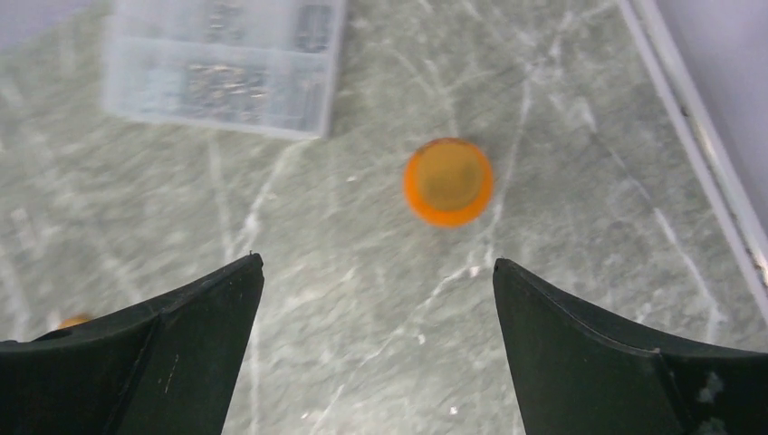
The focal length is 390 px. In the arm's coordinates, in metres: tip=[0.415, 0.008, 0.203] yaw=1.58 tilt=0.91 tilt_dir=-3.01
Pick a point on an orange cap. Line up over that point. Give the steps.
Orange cap: pixel (449, 171)
Where the gripper would land: (421, 244)
Error right in the image ≈ 0.026 m
Error up in the image ≈ 0.046 m
Image right, in the arm's axes = (cos(yaw), sin(yaw)) = (cos(1.58), sin(1.58)) = (-0.009, 1.000)
Image up, in the arm's axes = (-sin(yaw), cos(yaw)) = (-1.000, -0.009)
Move = error right × image right + error up × image up = 0.026 × (-0.009, 1.000) + 0.046 × (-1.000, -0.009) = (-0.046, 0.026) m
Goal = tip + move = (0.415, 0.008) + (-0.046, 0.026) = (0.369, 0.034) m
Distance to move = √((-0.046)² + 0.026²) = 0.053 m
Already lined up (within 0.02 m)? 0.053 ≥ 0.02, so no
